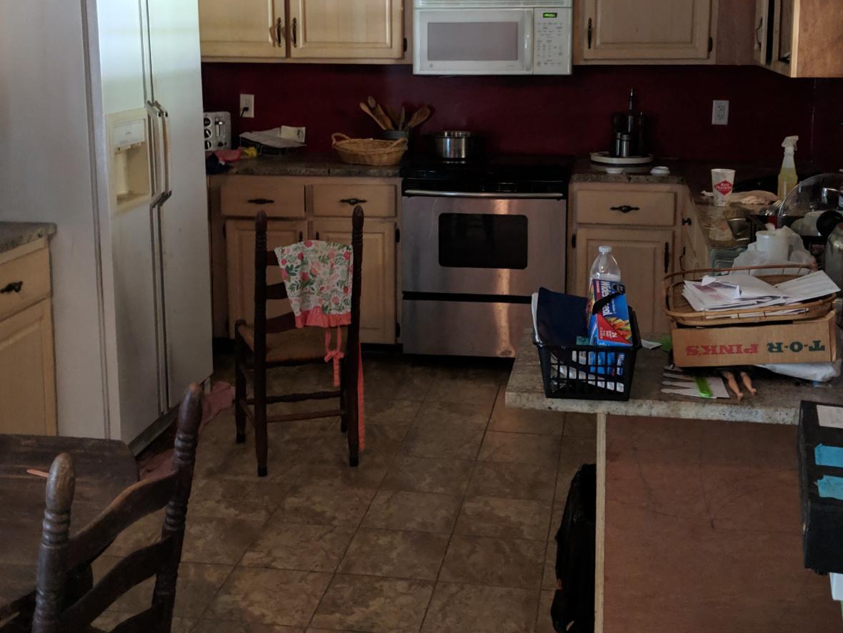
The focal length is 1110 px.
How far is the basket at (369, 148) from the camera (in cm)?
531.2
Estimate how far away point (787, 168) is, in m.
4.162
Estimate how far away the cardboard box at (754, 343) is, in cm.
239.0
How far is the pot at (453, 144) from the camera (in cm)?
542.8
